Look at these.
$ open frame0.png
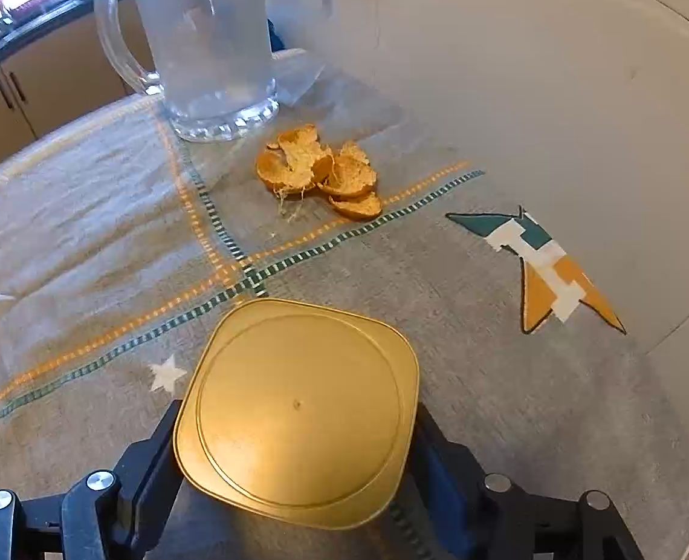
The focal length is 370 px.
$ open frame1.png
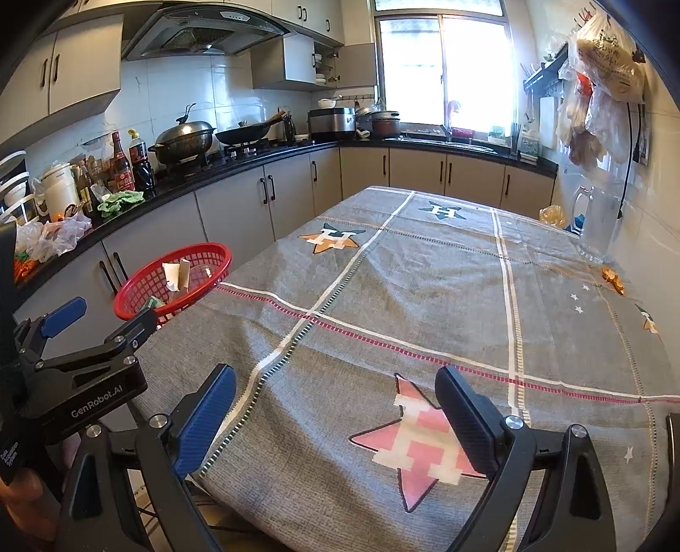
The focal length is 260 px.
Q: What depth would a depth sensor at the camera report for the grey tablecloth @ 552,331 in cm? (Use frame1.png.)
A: 21.8 cm.
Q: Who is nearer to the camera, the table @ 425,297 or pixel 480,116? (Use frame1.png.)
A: The table @ 425,297.
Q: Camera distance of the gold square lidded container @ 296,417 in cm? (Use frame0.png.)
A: 9.6 cm.
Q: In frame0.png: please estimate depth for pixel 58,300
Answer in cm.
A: 15.8 cm.
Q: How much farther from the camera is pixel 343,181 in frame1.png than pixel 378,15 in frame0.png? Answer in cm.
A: 134.7 cm.
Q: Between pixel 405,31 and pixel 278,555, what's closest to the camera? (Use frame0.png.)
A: Pixel 278,555.
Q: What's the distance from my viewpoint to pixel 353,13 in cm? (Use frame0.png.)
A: 41.8 cm.
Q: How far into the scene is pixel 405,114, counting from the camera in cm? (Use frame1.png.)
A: 174.6 cm.
